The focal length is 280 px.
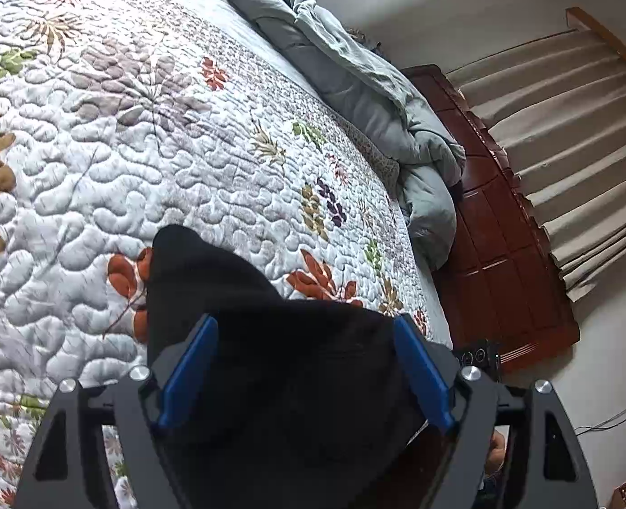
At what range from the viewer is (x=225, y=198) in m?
0.252

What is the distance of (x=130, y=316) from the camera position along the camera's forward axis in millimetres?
141

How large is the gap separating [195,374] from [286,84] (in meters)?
0.624

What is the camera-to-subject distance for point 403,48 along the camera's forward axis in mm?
1649

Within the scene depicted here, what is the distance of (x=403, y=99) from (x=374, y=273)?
0.648 meters

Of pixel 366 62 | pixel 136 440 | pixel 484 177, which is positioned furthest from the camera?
pixel 484 177

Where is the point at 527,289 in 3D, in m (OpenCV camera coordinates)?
(0.886, 0.149, 0.883)

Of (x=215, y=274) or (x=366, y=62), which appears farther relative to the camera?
(x=366, y=62)

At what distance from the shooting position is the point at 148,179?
18.2cm

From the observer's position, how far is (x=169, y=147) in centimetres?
20.9

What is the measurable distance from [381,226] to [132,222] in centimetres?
56.3

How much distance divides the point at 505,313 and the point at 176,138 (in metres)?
1.186

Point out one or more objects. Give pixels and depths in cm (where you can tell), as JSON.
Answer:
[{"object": "dark wooden board", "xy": [507, 246], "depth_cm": 97.3}, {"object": "black pants", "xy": [287, 381]}, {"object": "flowered quilt", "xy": [170, 133], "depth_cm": 21.5}, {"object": "grey duvet", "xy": [372, 97], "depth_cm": 72.8}]

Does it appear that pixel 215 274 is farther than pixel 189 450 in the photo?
Yes

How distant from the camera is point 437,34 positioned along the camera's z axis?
1.518 meters

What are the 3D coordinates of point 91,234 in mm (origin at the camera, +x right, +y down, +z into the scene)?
(-137, -12, 130)

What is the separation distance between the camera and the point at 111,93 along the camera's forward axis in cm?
16.3

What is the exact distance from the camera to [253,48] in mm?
507
